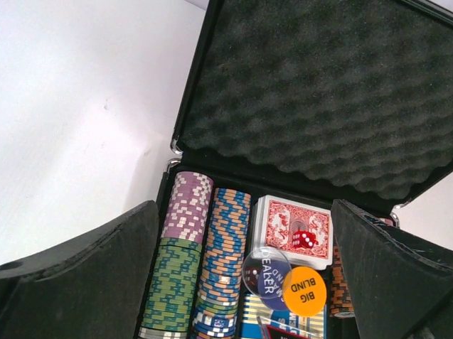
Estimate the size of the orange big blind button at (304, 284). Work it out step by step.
True size ≈ 4.8 cm
Edge pixels: (304, 266), (304, 316)
Size in pixels = 316 − 266 = 50 px
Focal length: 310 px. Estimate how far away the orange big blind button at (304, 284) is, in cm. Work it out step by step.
Distance from the camera = focal length × true size / size in pixels = 310 × 4.8 / 50 = 29.8 cm
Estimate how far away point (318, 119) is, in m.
0.296
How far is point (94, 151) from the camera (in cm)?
32.7
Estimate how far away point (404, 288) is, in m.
0.081
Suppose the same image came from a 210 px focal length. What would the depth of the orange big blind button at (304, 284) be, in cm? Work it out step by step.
Distance from the camera = focal length × true size / size in pixels = 210 × 4.8 / 50 = 20.2 cm
